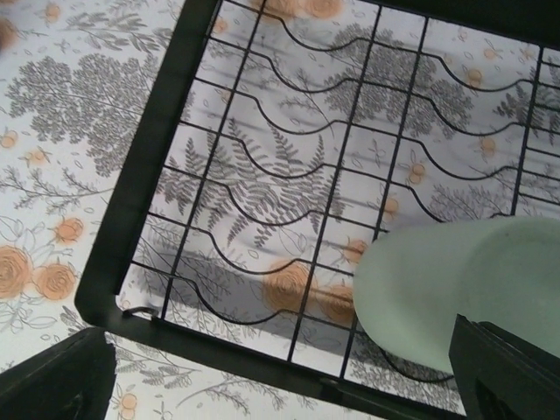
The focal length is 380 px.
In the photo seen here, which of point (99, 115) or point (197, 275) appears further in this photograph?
point (99, 115)

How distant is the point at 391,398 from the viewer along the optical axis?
0.246 metres

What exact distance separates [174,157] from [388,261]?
182 mm

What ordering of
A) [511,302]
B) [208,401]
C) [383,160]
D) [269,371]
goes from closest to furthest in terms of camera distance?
[511,302], [269,371], [208,401], [383,160]

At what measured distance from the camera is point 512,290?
0.133 m

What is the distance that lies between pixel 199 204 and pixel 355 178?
4.84 inches

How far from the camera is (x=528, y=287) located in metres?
0.133

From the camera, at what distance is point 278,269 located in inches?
10.91

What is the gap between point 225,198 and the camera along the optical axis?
291 millimetres

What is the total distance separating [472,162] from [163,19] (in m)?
0.282

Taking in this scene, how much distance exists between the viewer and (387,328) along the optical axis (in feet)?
0.697

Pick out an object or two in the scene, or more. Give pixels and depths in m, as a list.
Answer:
- dish rack (138, 219): 0.274 m

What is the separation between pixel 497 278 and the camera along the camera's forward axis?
13.4 centimetres

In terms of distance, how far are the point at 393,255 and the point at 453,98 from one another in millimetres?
165

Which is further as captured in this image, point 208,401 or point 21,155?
point 21,155

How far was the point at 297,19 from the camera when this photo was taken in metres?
0.319

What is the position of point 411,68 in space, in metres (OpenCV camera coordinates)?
(0.109, -0.117, 0.309)

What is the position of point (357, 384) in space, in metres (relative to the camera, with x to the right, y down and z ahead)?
(0.054, 0.122, 0.260)
